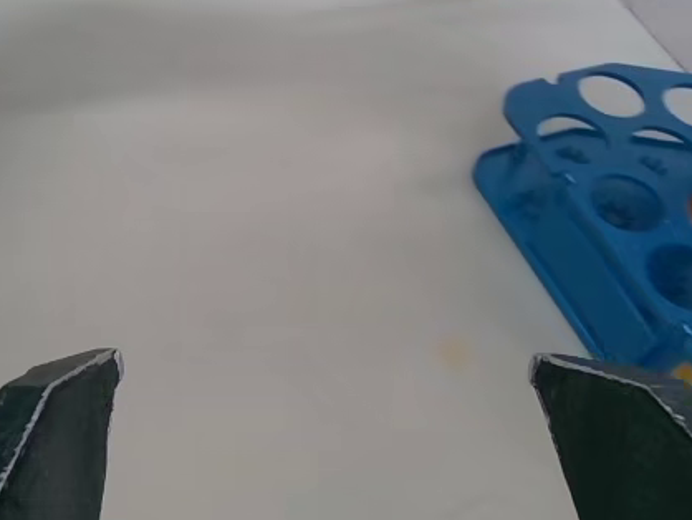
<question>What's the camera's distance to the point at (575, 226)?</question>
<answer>263mm</answer>
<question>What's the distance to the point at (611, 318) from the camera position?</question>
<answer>253mm</answer>
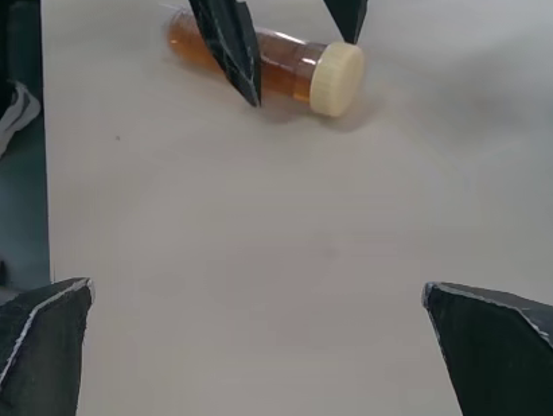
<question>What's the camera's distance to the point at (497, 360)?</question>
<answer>81mm</answer>
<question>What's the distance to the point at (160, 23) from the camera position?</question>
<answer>314mm</answer>
